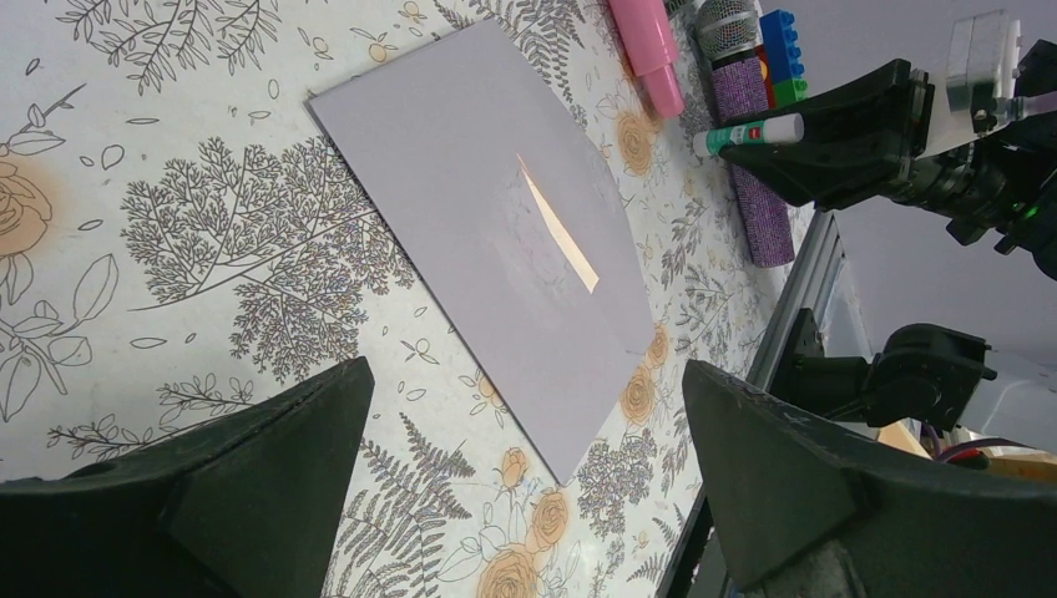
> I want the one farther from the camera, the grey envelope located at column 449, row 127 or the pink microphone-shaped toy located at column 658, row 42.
My answer is the pink microphone-shaped toy.
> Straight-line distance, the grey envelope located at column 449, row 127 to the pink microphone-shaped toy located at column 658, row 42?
~0.191 m
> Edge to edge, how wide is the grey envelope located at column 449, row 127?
That'd be about 0.217 m.
